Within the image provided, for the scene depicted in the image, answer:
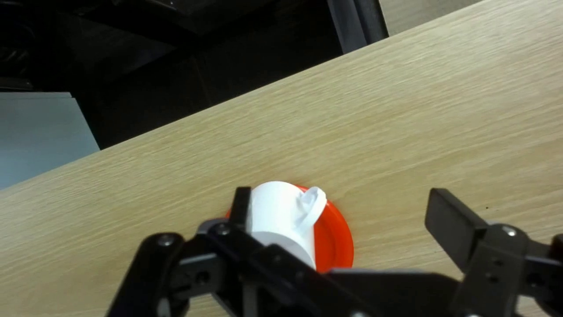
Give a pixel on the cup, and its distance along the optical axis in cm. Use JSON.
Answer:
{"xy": [273, 209], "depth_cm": 24.2}

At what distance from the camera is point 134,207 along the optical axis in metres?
0.345

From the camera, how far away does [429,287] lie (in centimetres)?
9.0

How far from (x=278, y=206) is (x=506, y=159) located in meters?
0.208

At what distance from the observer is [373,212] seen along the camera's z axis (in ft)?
1.026

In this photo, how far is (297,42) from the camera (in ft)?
3.256

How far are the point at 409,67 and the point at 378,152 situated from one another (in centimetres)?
7.8

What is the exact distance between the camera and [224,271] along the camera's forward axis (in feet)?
0.374

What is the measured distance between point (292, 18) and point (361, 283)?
0.999m

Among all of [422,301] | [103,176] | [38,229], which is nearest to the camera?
[422,301]

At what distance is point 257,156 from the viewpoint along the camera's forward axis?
1.037 feet

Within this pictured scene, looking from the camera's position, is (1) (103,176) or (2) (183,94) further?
(2) (183,94)

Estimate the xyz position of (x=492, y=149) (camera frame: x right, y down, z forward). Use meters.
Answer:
(0.187, -0.010, 0.286)

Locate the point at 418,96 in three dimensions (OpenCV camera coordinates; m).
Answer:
(0.121, -0.057, 0.285)

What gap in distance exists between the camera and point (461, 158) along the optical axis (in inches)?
11.47

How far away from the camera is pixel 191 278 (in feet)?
0.367

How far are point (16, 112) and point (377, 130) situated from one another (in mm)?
994

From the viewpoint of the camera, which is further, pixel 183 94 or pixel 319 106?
pixel 183 94
